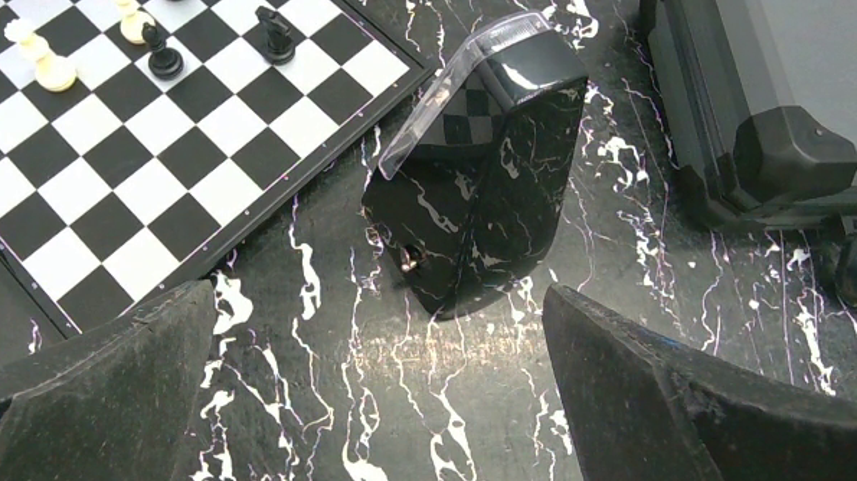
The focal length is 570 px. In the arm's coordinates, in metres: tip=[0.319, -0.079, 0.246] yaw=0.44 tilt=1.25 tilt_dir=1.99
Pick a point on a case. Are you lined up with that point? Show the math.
Case: pixel (771, 52)
Where the gripper would land if lowered straight down: (359, 387)
Offset right in the picture ~ 0.244 m
Offset up in the picture ~ 0.189 m
Picture right, in the arm's axes = (cos(yaw), sin(yaw)) = (cos(0.44), sin(0.44)) = (0.905, 0.426)
Picture up, in the arm's axes = (-sin(yaw), cos(yaw)) = (-0.426, 0.905)
Move = offset right * picture right + offset up * picture up = 0.244 * (0.905, 0.426) + 0.189 * (-0.426, 0.905) = (0.140, 0.275) m
Goal = tip + move = (0.319, -0.079) + (0.140, 0.275) = (0.459, 0.196) m
Length of the move = sqrt(0.140**2 + 0.275**2) = 0.309 m
Lined up (within 0.02 m)? 0.309 >= 0.02, so no
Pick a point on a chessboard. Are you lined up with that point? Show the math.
Chessboard: pixel (123, 95)
Where the gripper would land if lowered straight down: (359, 387)
Offset right in the picture ~ -0.174 m
Offset up in the picture ~ 0.195 m
Picture right, in the arm's axes = (cos(yaw), sin(yaw)) = (cos(0.44), sin(0.44)) = (0.905, 0.426)
Picture up, in the arm's axes = (-sin(yaw), cos(yaw)) = (-0.426, 0.905)
Move = offset right * picture right + offset up * picture up = -0.174 * (0.905, 0.426) + 0.195 * (-0.426, 0.905) = (-0.241, 0.102) m
Goal = tip + move = (0.319, -0.079) + (-0.241, 0.102) = (0.078, 0.023) m
Length of the move = sqrt((-0.241)**2 + 0.102**2) = 0.262 m
Lined up (within 0.02 m)? 0.262 >= 0.02, so no
